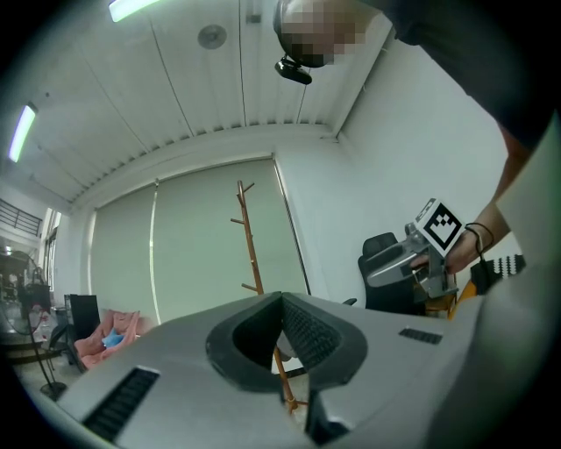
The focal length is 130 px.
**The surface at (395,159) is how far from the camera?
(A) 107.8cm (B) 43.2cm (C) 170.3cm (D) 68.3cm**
A

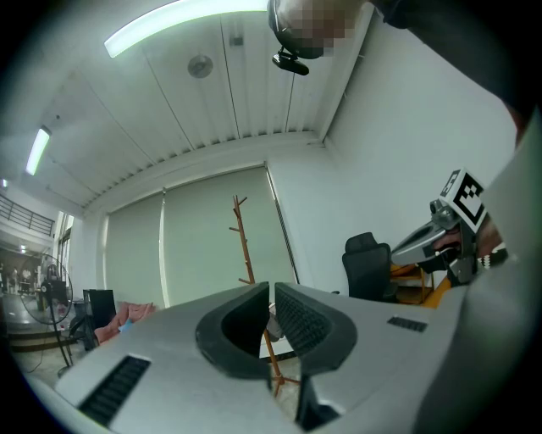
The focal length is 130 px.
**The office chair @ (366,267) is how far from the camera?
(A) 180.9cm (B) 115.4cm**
B

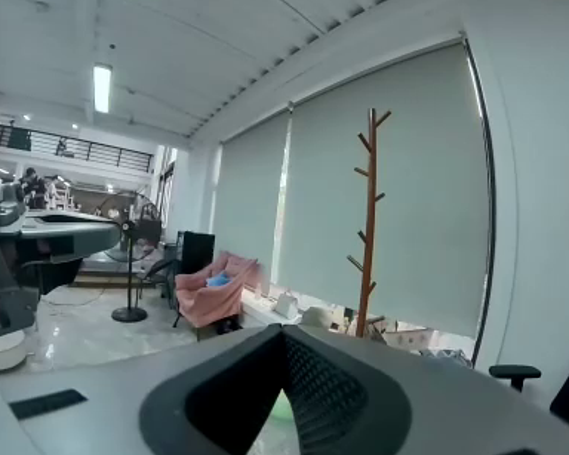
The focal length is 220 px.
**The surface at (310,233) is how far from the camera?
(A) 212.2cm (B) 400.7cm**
A

